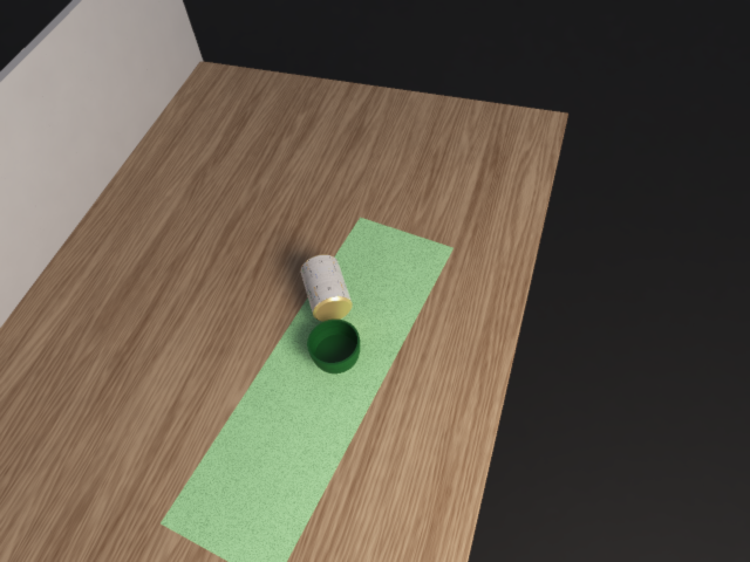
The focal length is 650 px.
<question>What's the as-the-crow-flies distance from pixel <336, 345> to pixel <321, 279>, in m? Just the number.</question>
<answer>0.125</answer>
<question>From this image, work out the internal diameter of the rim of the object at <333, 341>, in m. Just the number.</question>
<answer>0.085</answer>
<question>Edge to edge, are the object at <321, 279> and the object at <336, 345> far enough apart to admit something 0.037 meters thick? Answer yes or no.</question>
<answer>no</answer>
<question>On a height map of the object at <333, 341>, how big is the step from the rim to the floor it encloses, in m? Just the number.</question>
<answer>0.040</answer>
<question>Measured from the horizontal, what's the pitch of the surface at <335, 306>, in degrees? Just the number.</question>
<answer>89</answer>
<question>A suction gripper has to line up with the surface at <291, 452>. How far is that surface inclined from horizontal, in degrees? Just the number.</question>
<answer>0</answer>
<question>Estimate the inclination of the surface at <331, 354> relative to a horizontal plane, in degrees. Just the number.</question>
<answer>0</answer>
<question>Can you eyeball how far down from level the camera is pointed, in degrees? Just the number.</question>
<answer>54</answer>
